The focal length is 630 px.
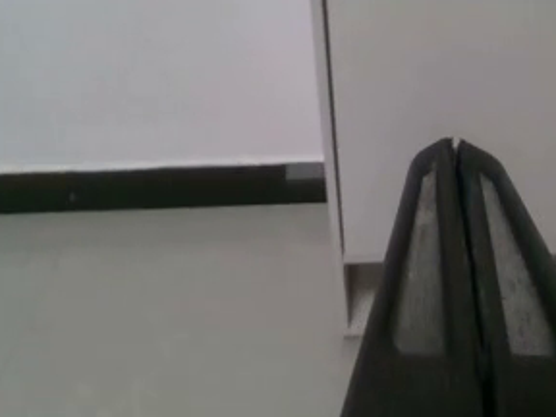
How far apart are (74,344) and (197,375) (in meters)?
0.157

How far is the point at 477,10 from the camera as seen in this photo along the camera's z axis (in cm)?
45.2

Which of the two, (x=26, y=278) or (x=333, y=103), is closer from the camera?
(x=333, y=103)

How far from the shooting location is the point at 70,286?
0.854m

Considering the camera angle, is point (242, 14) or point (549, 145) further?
point (242, 14)

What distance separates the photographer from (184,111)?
83.9 cm

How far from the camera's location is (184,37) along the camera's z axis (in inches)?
30.47

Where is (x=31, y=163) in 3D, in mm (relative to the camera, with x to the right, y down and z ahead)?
(-314, -61, 909)

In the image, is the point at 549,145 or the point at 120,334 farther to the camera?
the point at 120,334

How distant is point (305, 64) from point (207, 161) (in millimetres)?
198

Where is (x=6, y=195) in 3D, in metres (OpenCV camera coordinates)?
(-0.355, -0.018, 0.939)

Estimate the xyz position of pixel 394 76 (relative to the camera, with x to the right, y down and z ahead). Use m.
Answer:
(0.092, -0.104, 0.490)

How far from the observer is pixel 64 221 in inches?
37.18

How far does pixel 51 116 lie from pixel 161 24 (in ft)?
0.658

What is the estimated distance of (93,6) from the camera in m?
0.761

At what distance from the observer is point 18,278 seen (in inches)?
34.56

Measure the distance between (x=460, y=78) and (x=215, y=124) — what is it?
1.380ft

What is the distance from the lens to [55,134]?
34.66 inches

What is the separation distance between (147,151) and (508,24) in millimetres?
548

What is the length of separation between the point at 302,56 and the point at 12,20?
32.5 centimetres

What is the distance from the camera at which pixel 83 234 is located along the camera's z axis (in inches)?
36.20
